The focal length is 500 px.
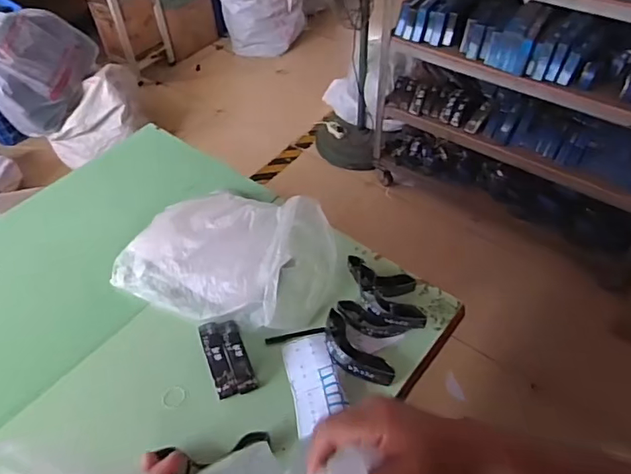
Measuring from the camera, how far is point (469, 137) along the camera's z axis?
6.372ft

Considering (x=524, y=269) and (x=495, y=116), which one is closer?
(x=495, y=116)

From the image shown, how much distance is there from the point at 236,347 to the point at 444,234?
1.636 m

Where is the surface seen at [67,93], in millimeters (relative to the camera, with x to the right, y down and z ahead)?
(-1160, -672, 2342)

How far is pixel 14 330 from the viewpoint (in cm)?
112.5

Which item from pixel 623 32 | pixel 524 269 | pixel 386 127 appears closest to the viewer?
pixel 623 32

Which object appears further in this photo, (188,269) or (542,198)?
(542,198)

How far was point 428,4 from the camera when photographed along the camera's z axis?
1.756 m

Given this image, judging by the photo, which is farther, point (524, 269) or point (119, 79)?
point (119, 79)

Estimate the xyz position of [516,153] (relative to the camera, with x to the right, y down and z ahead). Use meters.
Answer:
(0.741, -0.306, 1.841)

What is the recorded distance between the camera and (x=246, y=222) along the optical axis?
1.070 meters

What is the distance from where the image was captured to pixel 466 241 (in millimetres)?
2299

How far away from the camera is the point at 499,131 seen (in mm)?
1845

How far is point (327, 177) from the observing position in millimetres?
2522

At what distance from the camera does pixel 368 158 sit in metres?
2.417

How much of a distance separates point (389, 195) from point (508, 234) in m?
0.577

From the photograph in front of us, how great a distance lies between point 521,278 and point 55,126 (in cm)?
222.8

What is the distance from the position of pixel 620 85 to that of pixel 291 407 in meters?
1.346

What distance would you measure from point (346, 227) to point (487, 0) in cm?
127.3

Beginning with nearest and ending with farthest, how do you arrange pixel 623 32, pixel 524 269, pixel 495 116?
1. pixel 623 32
2. pixel 495 116
3. pixel 524 269

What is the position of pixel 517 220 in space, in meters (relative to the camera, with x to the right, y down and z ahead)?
(0.820, -0.066, 2.030)

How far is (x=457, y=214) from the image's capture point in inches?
89.22

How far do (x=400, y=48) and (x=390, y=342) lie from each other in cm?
127.7
